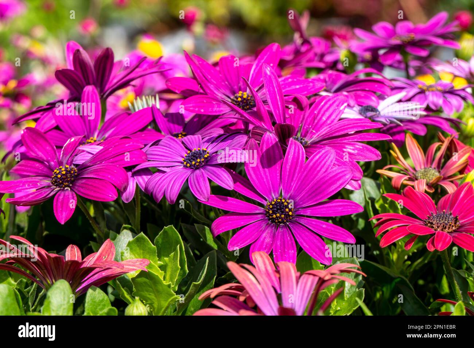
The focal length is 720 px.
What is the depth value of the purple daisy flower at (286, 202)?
306 mm or so.

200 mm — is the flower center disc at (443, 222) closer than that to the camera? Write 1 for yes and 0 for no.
0

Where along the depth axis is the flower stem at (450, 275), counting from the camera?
Depth: 305 mm.

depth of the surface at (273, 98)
Somewhere near 314 mm.

